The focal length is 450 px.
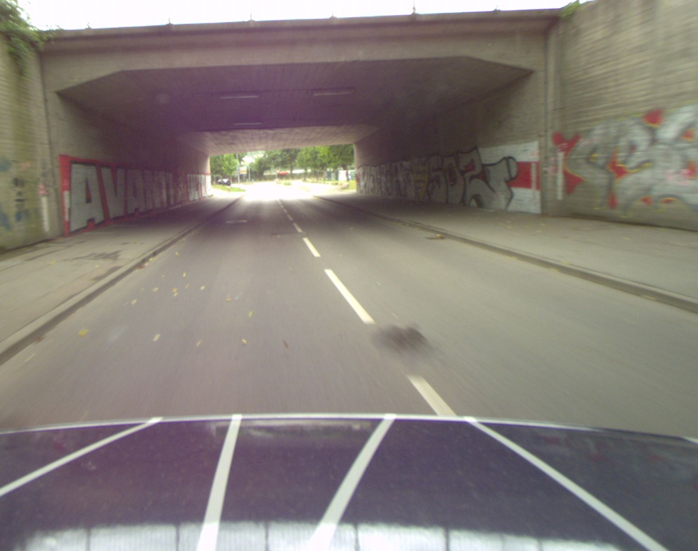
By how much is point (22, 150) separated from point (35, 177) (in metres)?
0.84

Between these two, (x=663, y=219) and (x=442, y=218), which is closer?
(x=663, y=219)

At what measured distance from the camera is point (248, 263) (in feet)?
30.9

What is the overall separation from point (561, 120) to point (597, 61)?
6.07 ft

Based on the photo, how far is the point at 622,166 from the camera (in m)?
12.0

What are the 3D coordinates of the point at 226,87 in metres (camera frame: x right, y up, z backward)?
(-4.02, 6.17, -13.83)

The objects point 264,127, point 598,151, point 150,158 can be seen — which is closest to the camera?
point 598,151

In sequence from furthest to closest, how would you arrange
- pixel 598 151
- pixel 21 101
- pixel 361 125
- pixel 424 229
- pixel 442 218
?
pixel 361 125 → pixel 442 218 → pixel 424 229 → pixel 598 151 → pixel 21 101

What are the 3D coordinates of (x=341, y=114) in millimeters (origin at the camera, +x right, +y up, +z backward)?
(-391, 7886, -21904)

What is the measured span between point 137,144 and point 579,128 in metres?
16.7

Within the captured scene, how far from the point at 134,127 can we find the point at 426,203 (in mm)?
14562

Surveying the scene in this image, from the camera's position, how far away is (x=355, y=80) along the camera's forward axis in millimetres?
14593

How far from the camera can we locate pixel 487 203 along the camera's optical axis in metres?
18.1

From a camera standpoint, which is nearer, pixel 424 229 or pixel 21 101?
pixel 21 101

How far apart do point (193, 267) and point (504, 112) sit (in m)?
12.0

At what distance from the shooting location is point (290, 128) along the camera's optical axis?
85.8ft

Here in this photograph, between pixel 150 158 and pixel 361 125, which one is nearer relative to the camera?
pixel 150 158

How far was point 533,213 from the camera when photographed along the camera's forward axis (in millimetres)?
15364

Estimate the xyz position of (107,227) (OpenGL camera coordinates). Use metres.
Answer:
(-8.83, 1.58, -15.13)

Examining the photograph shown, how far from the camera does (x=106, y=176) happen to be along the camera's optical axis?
15.0m

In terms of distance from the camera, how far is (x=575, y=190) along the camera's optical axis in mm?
13612

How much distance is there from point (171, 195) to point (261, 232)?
1438 cm

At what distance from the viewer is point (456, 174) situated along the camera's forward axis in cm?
2041
